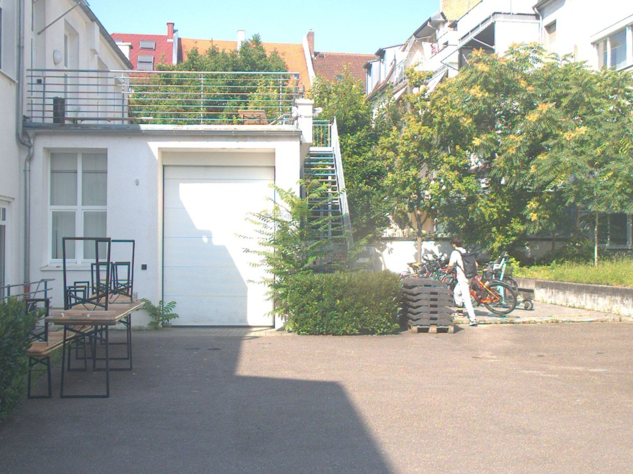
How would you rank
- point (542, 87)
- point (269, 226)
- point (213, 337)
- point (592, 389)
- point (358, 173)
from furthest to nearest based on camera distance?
point (358, 173), point (542, 87), point (269, 226), point (213, 337), point (592, 389)

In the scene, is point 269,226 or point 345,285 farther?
point 269,226

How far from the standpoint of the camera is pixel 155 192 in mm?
14710

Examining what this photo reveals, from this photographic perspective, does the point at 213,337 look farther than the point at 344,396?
Yes

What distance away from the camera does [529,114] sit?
2086 cm

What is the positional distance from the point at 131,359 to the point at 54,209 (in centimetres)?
652

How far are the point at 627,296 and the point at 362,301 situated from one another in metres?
6.60

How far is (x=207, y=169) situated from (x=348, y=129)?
12.1 metres

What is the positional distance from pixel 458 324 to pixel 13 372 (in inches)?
419

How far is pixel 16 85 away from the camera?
46.2ft

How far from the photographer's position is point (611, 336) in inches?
506

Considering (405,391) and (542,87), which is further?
(542,87)

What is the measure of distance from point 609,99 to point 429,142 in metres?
5.67

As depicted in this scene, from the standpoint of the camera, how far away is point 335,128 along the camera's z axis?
2583cm

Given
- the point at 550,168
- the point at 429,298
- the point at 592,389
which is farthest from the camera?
the point at 550,168

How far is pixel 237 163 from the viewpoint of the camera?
15.4 m

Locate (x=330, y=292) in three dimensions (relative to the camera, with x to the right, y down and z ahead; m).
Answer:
(0.25, 0.95, 12.88)

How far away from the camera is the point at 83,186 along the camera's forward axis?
49.2ft

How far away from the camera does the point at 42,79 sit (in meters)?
16.5

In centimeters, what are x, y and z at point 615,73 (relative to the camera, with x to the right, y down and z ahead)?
(884, -463, 2133)

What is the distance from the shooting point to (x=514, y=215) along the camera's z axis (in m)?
24.7

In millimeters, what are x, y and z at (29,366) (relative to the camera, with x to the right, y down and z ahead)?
(-2521, 1090, 6164)

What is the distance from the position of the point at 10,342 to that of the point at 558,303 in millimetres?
15767
